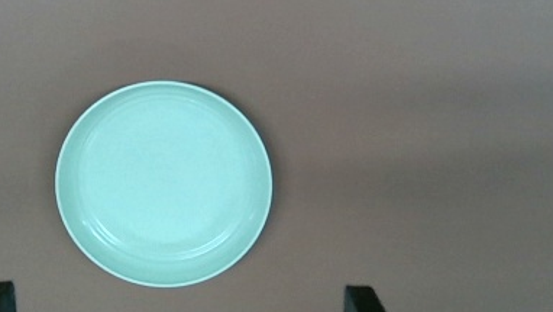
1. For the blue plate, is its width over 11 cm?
yes
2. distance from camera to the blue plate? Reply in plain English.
The camera sees the blue plate at a depth of 53.3 cm.
